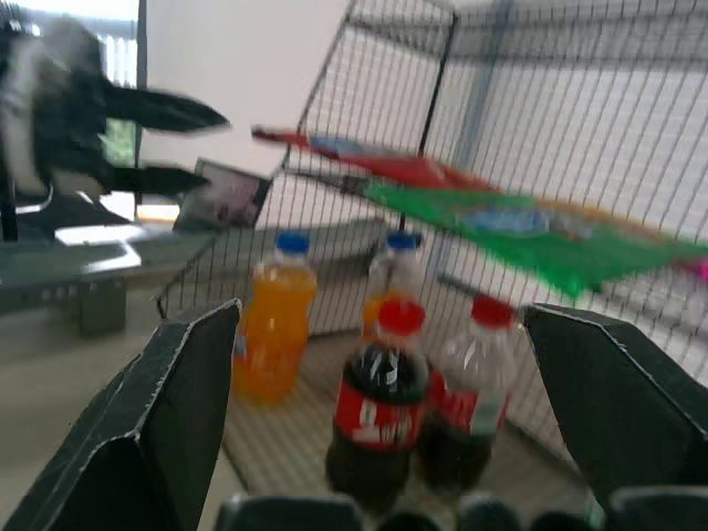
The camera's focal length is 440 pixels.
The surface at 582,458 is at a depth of 80 mm.
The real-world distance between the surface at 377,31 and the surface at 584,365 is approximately 460 mm.
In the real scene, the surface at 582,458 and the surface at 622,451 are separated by 12 mm, point to point.
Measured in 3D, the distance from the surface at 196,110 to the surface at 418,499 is 323 mm.
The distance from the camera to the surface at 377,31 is 458 mm.
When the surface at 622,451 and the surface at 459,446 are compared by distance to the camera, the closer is the surface at 622,451.
